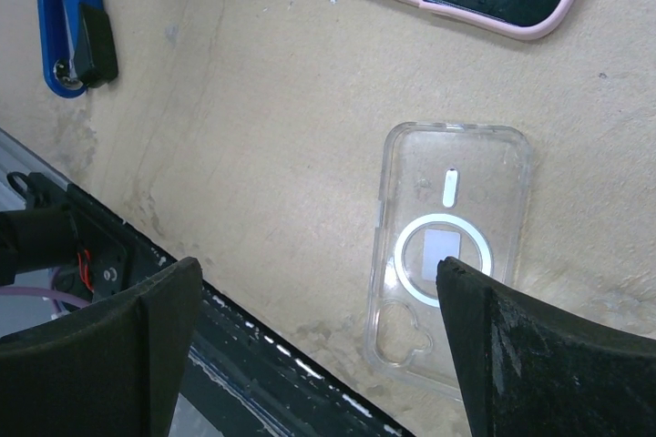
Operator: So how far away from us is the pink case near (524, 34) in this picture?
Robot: About 18.1 centimeters.
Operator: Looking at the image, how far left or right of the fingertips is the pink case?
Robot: Right 9.4 centimeters.
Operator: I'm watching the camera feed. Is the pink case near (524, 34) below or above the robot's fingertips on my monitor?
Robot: Above.
